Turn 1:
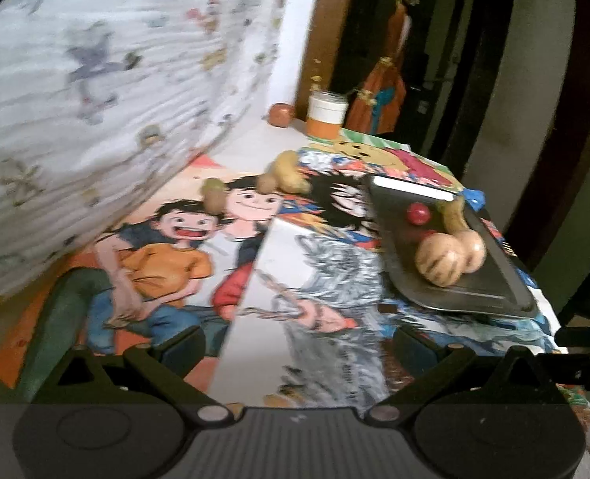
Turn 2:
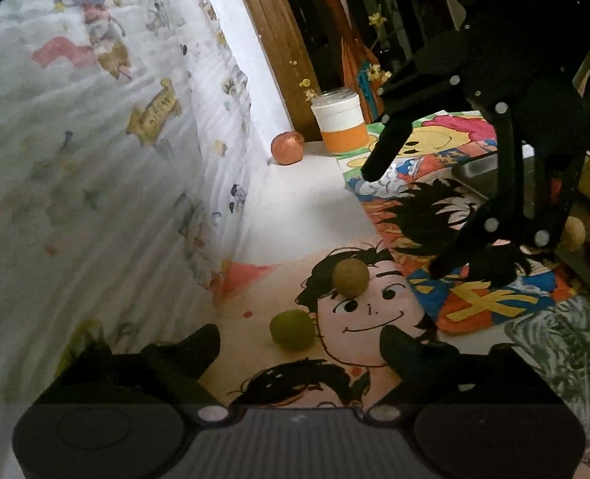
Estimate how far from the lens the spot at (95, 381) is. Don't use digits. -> sixty-one millimetres
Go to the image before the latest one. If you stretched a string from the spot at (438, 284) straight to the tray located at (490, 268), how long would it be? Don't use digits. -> one hundred twenty-six millimetres
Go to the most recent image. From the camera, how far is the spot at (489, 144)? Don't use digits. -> three hundred fourteen millimetres
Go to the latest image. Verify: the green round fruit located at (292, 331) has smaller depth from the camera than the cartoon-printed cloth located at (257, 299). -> yep
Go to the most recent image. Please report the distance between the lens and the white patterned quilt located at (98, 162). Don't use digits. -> ninety-six millimetres
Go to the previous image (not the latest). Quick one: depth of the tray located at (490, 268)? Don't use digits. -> three hundred twenty-two millimetres
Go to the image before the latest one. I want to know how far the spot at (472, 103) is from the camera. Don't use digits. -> one thousand nine hundred thirteen millimetres
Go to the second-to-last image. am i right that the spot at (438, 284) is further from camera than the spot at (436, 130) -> nope
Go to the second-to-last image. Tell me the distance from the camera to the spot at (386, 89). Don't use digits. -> one thousand one hundred twenty-seven millimetres
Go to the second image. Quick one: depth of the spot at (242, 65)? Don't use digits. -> four hundred ninety-four millimetres
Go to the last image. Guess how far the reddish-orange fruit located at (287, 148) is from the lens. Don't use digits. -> five hundred one millimetres
